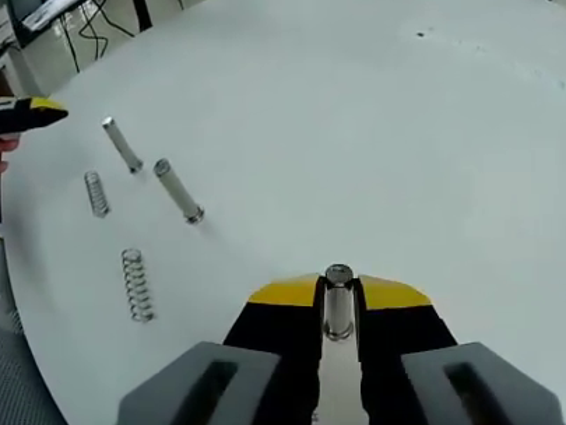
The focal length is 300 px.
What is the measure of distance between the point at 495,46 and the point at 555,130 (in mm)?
217

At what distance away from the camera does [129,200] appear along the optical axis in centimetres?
24.6

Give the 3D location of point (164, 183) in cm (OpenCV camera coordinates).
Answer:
(-7.7, -1.6, 18.1)

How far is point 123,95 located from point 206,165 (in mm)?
234

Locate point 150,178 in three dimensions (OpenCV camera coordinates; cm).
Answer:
(-12.5, -2.7, 25.8)

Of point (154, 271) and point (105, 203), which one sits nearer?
point (154, 271)

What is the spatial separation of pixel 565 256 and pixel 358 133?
211 millimetres

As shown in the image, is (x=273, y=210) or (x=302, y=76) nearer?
(x=273, y=210)

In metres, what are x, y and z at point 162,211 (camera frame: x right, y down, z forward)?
(-0.100, 0.003, 0.233)

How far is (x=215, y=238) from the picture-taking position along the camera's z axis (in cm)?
21.2

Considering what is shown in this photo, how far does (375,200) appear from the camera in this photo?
21.1 centimetres

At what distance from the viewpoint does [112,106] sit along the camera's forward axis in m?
0.353

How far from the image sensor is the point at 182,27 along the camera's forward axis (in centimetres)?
48.6

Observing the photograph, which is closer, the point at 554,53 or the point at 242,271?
the point at 242,271

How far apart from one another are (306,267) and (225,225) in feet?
0.224

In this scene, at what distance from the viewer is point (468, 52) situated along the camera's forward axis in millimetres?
325

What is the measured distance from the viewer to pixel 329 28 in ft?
1.292

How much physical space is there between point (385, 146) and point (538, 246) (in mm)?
156

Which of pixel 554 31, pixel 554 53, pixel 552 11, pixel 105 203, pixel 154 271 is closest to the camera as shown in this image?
pixel 154 271

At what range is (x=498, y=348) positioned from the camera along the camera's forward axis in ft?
0.428

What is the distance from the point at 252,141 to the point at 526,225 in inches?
9.69

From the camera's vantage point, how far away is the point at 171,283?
19.6 cm

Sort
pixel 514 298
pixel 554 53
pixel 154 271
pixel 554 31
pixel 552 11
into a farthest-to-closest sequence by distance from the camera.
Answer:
1. pixel 552 11
2. pixel 554 31
3. pixel 554 53
4. pixel 154 271
5. pixel 514 298
